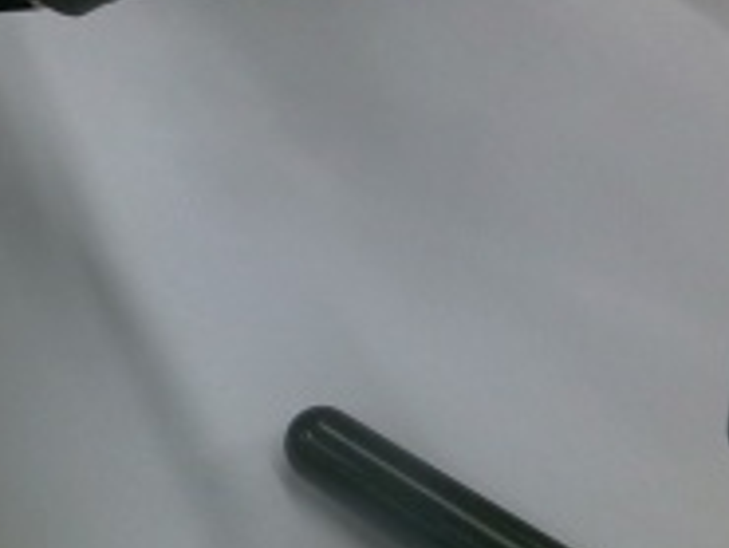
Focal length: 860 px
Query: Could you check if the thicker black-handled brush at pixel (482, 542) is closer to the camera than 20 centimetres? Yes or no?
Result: yes
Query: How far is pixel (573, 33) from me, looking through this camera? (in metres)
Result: It's 0.282 metres away.
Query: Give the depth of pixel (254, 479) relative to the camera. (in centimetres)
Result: Around 19.0 centimetres.
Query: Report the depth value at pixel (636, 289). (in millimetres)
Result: Around 223 millimetres.
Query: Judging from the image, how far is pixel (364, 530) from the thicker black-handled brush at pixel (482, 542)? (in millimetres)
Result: They're about 27 millimetres apart.
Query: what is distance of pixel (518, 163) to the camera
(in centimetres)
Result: About 24.8 centimetres.
